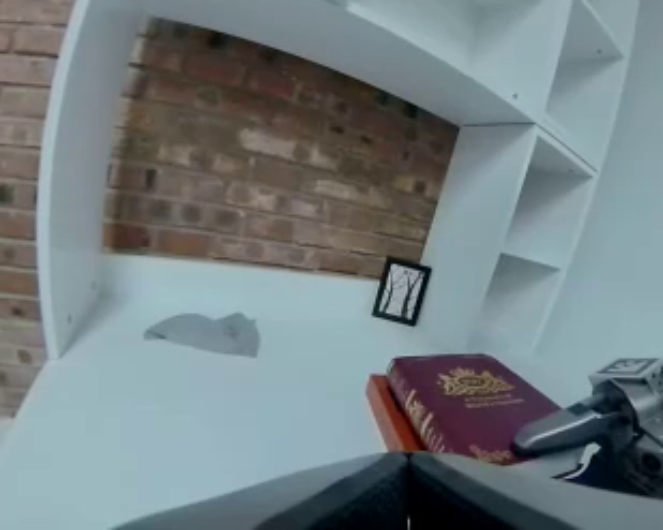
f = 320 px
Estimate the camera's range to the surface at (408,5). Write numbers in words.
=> fifty-eight centimetres
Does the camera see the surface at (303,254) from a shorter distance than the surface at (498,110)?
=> no
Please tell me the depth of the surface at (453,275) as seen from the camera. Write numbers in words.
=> sixty-seven centimetres
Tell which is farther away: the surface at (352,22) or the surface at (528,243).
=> the surface at (528,243)
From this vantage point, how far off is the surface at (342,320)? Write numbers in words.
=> seventy-three centimetres
